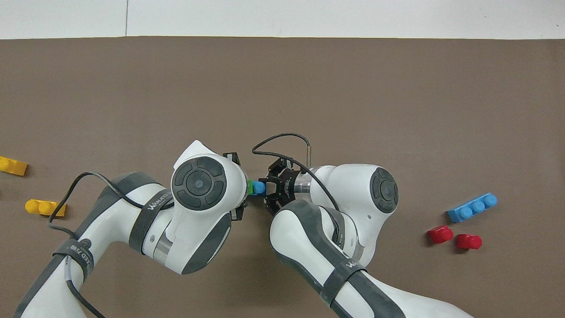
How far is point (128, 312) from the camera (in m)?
0.818
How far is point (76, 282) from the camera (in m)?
0.426
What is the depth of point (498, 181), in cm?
85.4
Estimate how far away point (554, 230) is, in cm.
84.7
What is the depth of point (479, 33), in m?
0.902
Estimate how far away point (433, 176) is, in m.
0.858
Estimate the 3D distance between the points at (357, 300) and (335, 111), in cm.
56.4
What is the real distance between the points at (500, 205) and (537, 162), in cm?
14.4
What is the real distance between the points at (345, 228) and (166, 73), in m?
0.621
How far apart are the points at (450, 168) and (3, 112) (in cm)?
109.8
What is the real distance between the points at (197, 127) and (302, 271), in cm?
52.0
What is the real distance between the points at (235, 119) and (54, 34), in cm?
51.5
